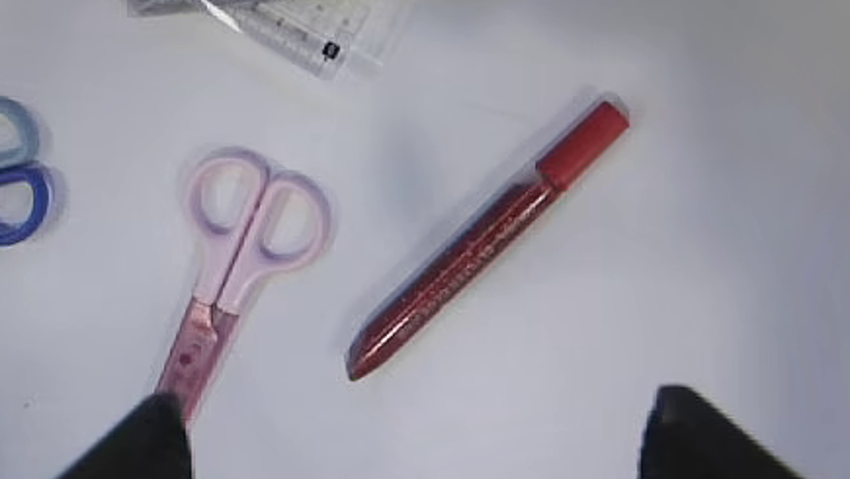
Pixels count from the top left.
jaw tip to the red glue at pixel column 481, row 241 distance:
20.7 cm
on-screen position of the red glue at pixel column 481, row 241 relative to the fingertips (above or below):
above
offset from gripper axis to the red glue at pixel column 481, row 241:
2.8 cm right, 7.0 cm down
